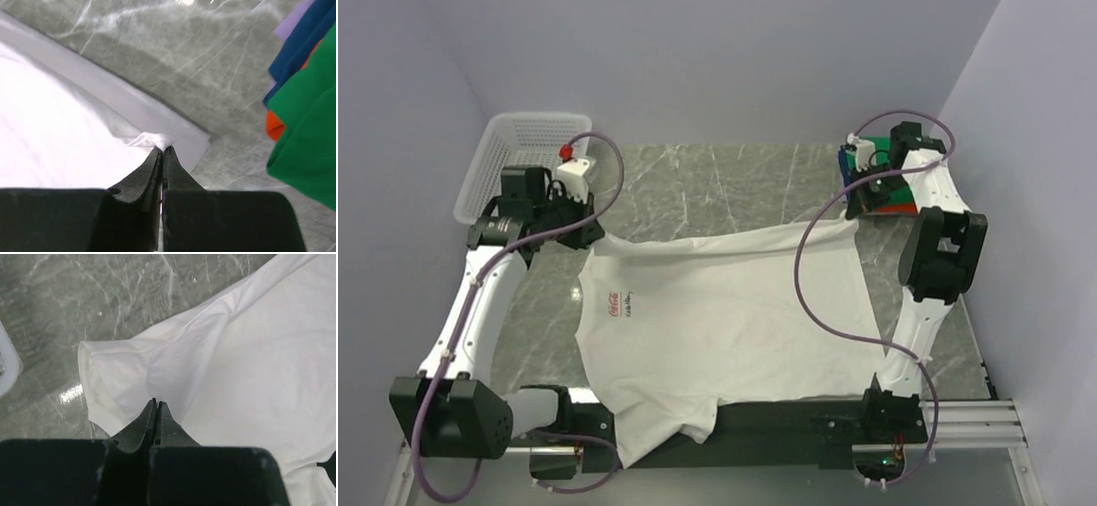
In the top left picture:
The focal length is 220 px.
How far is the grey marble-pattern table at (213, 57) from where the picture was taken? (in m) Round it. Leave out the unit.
0.20
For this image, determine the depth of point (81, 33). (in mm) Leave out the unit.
226
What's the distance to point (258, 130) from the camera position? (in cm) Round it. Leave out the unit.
21
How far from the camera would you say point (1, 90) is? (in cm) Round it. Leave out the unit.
29
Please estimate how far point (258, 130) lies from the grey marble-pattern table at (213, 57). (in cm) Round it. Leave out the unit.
8
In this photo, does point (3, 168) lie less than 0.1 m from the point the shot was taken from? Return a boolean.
False
